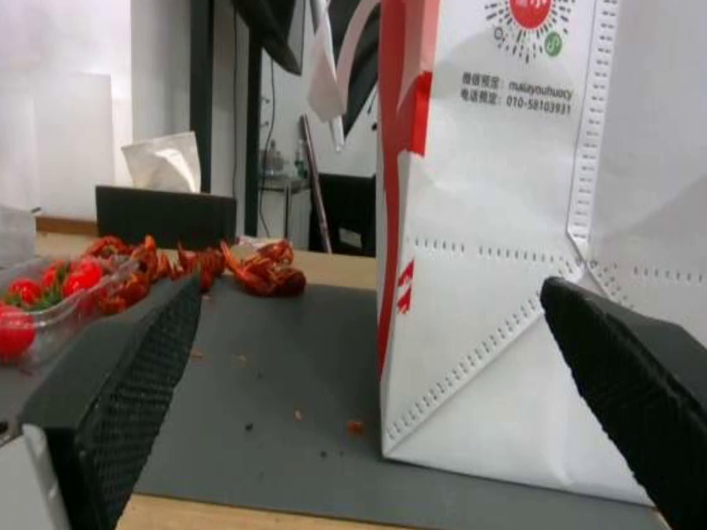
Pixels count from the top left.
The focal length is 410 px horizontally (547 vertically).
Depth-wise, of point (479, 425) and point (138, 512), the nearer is point (138, 512).
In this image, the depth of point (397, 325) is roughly 9.0 inches.
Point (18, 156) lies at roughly 31.8 inches from the camera.
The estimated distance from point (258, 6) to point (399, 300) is 36.4 inches.
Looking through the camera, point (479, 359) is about 9.0 inches away.
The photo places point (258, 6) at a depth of 38.3 inches.
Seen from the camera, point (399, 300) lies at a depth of 8.9 inches.
